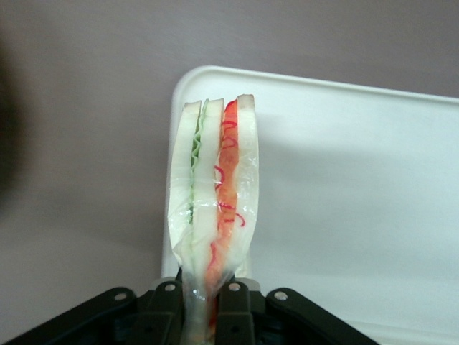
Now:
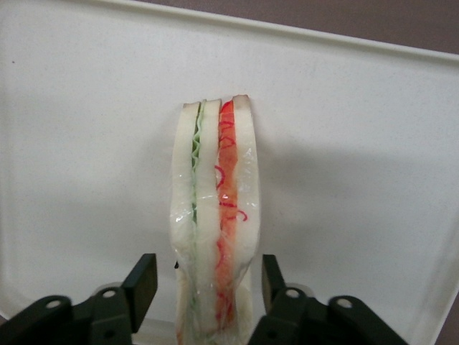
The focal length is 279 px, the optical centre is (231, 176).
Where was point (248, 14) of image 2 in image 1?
[385, 82]
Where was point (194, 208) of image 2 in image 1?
moved
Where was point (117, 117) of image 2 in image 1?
[278, 158]
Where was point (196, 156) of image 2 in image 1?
moved
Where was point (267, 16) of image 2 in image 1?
[399, 83]
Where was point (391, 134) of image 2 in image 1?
out of view
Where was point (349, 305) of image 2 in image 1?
on the gripper
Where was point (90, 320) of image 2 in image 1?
on the gripper
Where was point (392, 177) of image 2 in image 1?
out of view
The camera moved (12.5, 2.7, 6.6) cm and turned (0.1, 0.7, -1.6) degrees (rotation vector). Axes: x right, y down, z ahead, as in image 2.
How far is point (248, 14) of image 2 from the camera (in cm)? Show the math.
In image 1: (385, 82)
Lens distortion: small
Corrected for the turn = (385, 82) rotated by (-0.1, -0.7, 1.6) degrees = (383, 87)
Parallax in x = 383 - 248 = 135 px
Pixels from centre = 383 - 231 = 152 px
Depth = (focal length * move right - pixels from centre * move ahead) / parallax = (279 * 12.5 - 152 * 6.6) / 135 = (3487.5 - 1003.2) / 135 = 2484.3 / 135 = 18.4 cm
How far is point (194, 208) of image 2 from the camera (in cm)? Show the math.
In image 1: it moved, so can't triangulate
Depth by eye: about 15.1 cm
